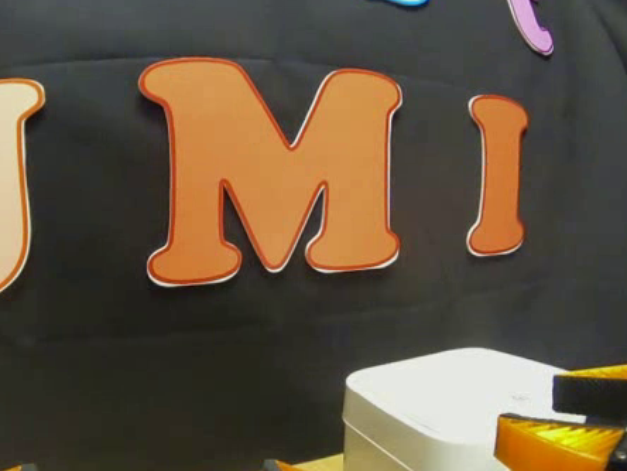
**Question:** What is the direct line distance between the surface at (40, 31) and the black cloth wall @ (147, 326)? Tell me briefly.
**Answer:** Looks like 18 in.

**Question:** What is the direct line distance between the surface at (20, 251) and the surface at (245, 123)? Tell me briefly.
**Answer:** Looks like 13 in.

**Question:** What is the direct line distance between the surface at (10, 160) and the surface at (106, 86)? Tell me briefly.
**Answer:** Looks like 6 in.

